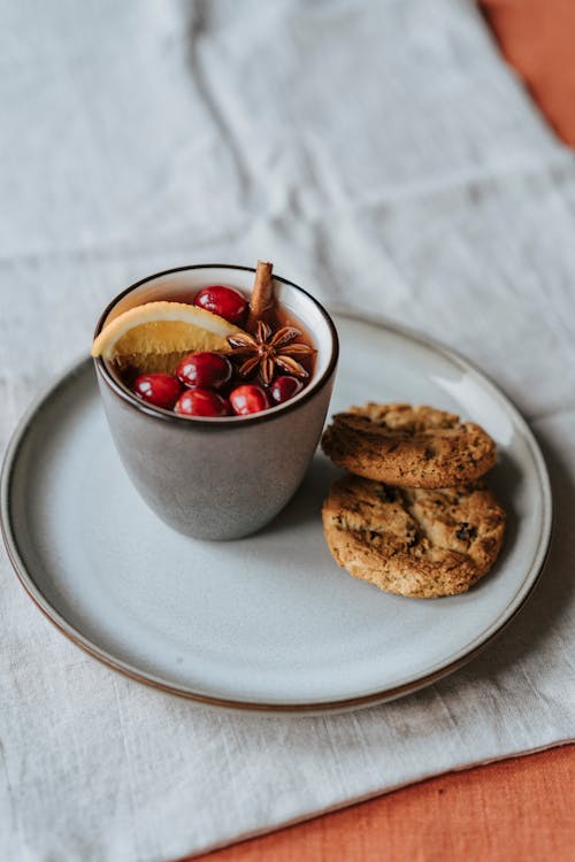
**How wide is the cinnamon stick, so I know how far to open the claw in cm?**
Approx. 0.8 cm.

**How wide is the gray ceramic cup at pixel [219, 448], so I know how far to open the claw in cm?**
Approx. 7.8 cm.

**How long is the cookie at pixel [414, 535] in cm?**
Approx. 6.7 cm.

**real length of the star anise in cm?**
Approx. 3.0 cm.

